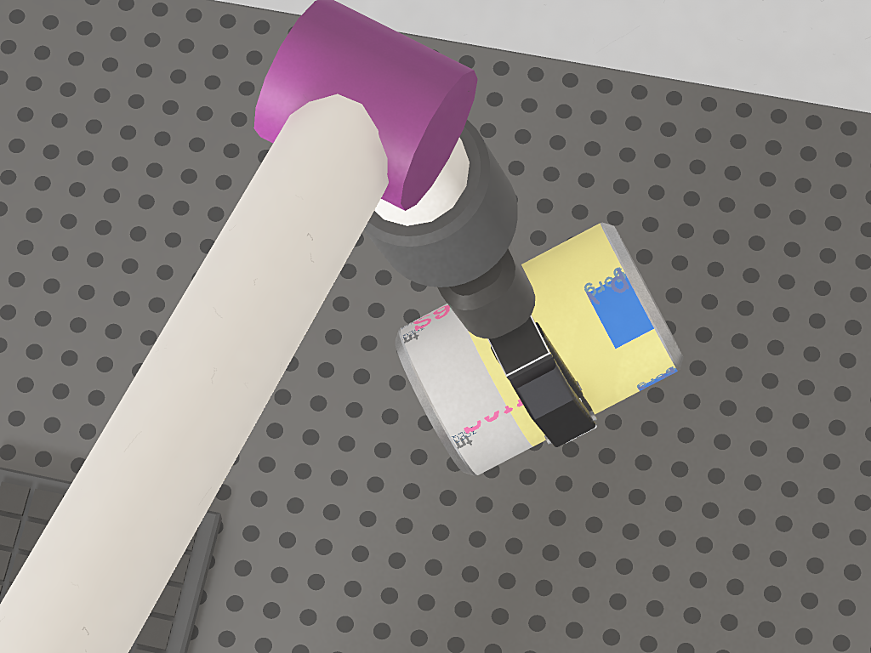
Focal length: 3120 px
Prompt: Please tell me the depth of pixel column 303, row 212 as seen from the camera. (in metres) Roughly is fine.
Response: 1.1 m

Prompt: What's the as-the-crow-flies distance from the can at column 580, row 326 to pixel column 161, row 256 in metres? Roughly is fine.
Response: 0.5 m

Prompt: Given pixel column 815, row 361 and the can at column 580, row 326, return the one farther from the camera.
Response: pixel column 815, row 361

